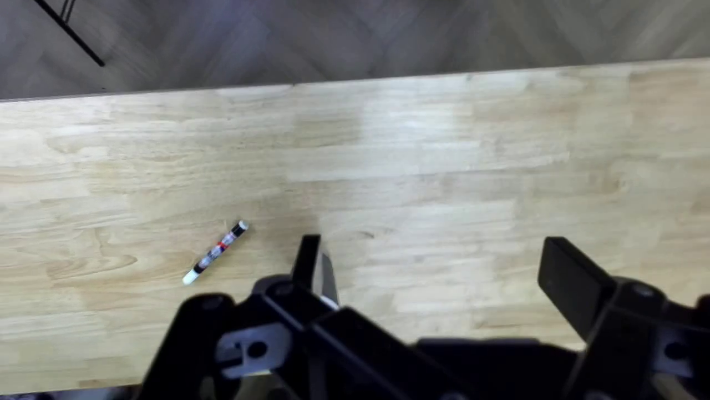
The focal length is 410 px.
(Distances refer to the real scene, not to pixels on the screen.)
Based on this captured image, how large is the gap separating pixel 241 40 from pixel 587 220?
995mm

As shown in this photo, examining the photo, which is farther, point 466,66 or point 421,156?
point 466,66

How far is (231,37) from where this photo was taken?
1.16 m

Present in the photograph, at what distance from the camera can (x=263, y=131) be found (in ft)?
1.83

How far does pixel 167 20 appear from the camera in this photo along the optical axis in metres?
1.13

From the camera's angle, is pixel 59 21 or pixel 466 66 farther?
pixel 466 66

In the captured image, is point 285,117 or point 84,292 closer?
point 285,117

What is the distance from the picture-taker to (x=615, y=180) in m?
0.60

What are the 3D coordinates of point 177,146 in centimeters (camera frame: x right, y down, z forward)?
(-24.8, -7.7, 56.2)

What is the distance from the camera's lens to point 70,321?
0.68 metres

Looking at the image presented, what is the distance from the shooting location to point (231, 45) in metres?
1.16

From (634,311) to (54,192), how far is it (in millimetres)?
698

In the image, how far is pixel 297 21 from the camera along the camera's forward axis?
1149 millimetres

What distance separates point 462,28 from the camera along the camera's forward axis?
1.18 m

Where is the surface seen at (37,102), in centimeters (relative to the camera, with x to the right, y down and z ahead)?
(-41.8, -13.0, 53.3)

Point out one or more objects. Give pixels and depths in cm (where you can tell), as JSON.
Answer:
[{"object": "marker", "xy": [216, 252], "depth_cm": 61.4}, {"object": "cup", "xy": [328, 277]}]

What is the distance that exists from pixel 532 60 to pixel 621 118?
74.3 centimetres

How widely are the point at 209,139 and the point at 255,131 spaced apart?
0.07m
